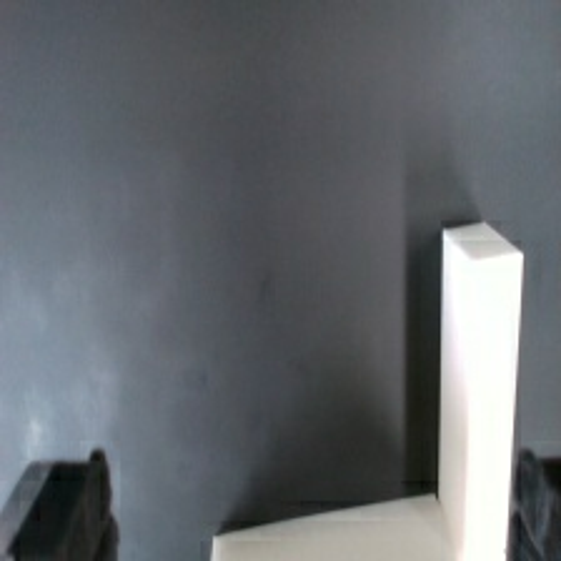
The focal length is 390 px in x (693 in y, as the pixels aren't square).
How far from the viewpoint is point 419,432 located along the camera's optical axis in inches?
8.15

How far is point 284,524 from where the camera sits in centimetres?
21.2

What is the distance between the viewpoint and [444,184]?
18.5cm

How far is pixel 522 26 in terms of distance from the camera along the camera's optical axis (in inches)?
6.89

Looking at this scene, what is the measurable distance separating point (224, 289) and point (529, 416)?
0.537 feet

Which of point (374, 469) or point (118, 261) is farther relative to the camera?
point (374, 469)

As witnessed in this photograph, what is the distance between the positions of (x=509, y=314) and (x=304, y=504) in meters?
0.11

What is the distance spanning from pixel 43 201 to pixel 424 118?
17.1cm

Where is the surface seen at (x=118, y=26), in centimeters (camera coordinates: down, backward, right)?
(-5.9, -16.6, -6.9)

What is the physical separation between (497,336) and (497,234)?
0.03 meters

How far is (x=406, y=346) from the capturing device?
0.652ft

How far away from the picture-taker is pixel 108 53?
168 millimetres

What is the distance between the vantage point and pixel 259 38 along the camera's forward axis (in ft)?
0.56

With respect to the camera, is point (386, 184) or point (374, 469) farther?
point (374, 469)

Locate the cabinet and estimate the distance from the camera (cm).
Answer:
(477,376), 16.9 cm

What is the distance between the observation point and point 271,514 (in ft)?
0.69

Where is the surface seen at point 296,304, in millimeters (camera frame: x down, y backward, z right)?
(8, -192, 6)

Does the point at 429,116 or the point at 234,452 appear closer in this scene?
the point at 429,116
